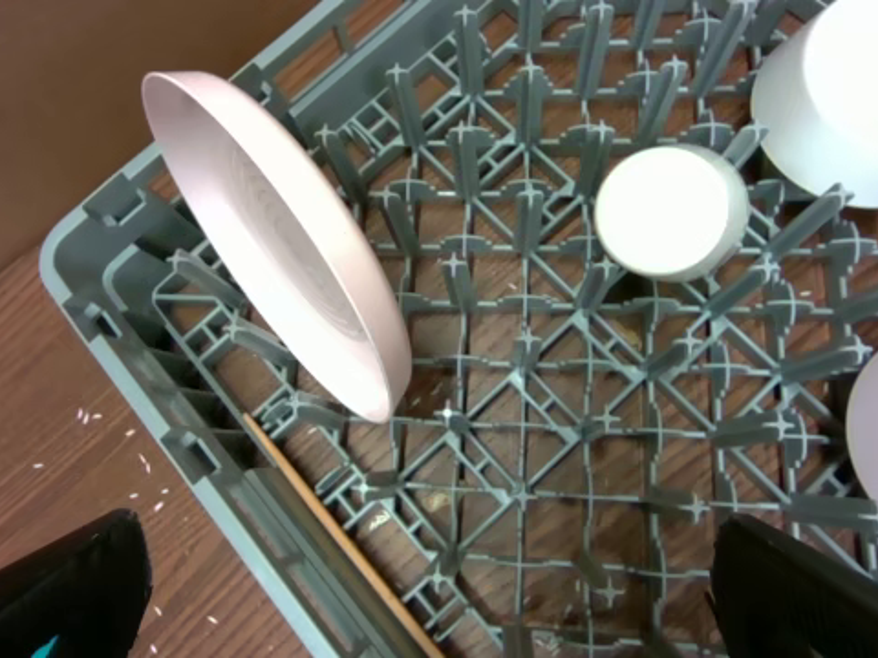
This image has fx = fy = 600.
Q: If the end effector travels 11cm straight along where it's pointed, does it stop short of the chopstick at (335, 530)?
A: yes
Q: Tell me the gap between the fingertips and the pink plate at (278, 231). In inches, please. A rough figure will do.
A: Around 10in to the pink plate at (278, 231).
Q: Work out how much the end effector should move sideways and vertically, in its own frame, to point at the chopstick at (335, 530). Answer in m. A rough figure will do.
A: It's 0.06m left and 0.18m down.
